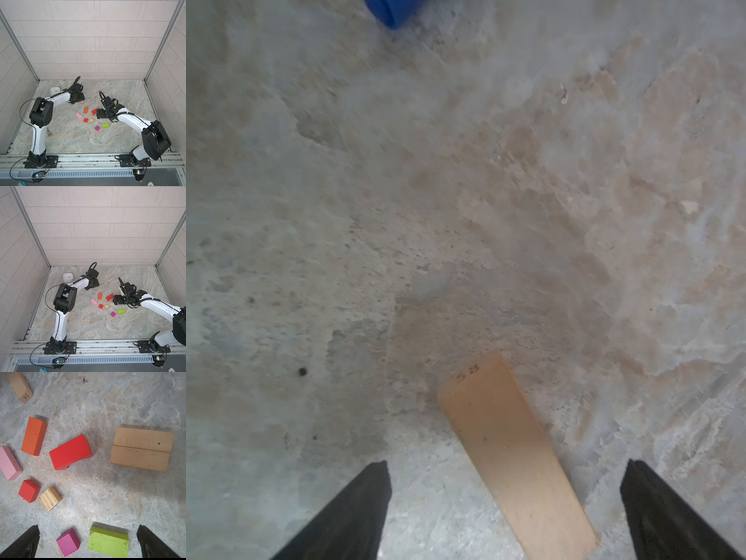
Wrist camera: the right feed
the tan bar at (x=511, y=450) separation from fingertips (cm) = 1
